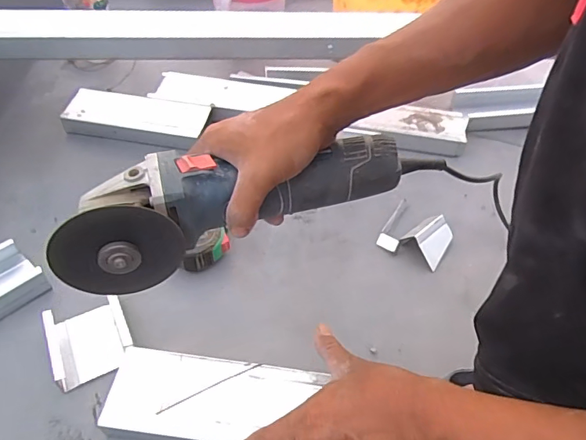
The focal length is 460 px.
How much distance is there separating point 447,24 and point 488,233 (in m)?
0.40

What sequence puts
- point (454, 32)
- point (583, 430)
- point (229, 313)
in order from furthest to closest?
point (229, 313) > point (454, 32) > point (583, 430)

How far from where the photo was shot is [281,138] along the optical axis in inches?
13.40

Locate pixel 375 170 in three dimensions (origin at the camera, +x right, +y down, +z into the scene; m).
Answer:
(0.070, -0.042, 0.393)

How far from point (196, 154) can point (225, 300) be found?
0.21m

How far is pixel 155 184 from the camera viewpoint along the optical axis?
344mm

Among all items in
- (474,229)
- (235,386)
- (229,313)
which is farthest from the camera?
(474,229)

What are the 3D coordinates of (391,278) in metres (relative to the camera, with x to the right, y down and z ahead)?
(0.123, 0.073, 0.571)

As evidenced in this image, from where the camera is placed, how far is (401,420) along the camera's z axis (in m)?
0.33

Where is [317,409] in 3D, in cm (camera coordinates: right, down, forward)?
(1.9, 14.6, 35.4)

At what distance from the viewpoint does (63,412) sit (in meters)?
0.44

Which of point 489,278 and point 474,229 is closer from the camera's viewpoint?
point 489,278

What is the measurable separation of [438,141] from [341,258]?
27.7 centimetres

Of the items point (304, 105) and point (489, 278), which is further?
point (489, 278)

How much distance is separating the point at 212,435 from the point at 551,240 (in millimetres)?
320

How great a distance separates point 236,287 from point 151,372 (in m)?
0.14

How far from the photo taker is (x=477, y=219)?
0.66m

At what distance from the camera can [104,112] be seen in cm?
71.5

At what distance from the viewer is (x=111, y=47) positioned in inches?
23.74

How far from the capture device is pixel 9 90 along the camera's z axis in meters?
0.75

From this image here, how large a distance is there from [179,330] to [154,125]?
357 millimetres

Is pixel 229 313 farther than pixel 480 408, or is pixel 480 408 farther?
pixel 229 313

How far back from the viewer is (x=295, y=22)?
2.208 feet
